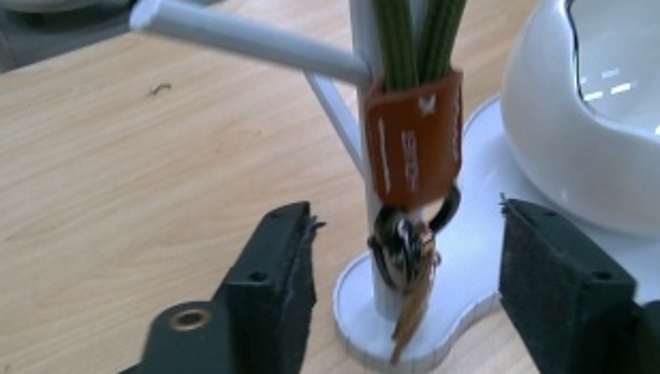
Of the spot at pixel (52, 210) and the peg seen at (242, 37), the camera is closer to the peg seen at (242, 37).
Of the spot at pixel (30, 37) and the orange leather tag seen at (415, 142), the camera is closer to the orange leather tag seen at (415, 142).
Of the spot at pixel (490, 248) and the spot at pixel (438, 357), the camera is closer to the spot at pixel (438, 357).
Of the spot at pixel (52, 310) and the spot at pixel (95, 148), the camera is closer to the spot at pixel (52, 310).
